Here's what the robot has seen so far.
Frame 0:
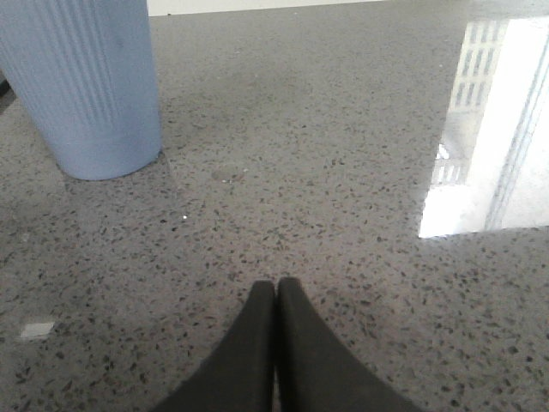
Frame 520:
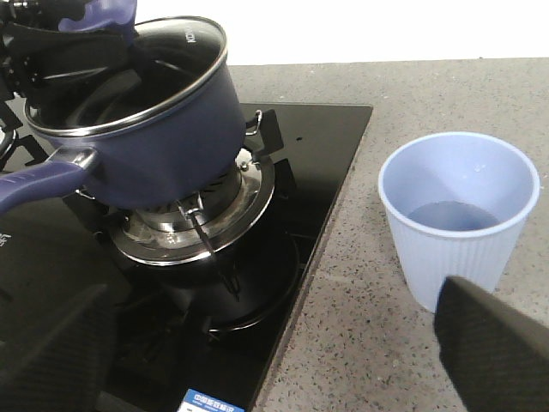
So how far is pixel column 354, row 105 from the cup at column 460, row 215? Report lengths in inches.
About 9.1 inches
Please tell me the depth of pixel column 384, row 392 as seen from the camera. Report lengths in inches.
About 10.6 inches
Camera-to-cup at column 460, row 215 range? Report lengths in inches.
About 11.4 inches
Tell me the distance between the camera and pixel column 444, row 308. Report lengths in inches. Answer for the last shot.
About 4.4 inches
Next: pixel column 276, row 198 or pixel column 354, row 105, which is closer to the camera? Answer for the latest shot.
Pixel column 276, row 198
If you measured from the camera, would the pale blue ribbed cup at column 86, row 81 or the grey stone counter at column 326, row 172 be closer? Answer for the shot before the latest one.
The pale blue ribbed cup
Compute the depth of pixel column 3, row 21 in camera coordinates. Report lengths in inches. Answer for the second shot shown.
About 11.0 inches
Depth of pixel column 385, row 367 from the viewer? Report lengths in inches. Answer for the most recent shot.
About 11.0 inches
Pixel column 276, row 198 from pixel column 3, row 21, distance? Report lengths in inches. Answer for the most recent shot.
About 9.9 inches
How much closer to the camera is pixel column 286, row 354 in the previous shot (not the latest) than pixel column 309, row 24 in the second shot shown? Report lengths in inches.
18.2 inches
